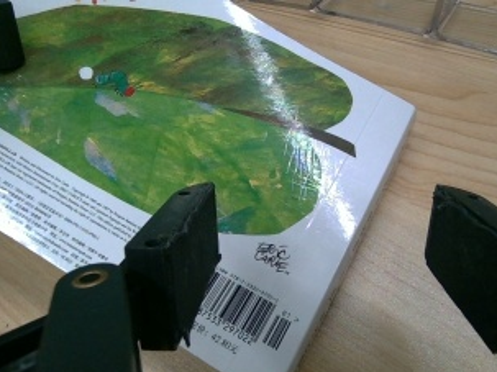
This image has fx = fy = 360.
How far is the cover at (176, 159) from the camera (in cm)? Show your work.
Physical size ≈ 14.9 cm
Endpoints: (18, 70), (348, 257)
Size in pixels = √((348 - 18)² + (257 - 70)²) = 379 px
Depth = focal length × physical size / size in pixels = 360 × 14.9 / 379 = 14.2 cm
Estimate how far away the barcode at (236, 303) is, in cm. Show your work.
Physical size ≈ 1.1 cm
Endpoints: (226, 322), (246, 288)
Size in pixels = √((246 - 226)² + (322 - 288)²) = 39 px
Depth = focal length × physical size / size in pixels = 360 × 1.1 / 39 = 10.2 cm
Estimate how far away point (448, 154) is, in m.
0.166
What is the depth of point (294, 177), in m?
0.140
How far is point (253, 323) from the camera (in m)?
0.108
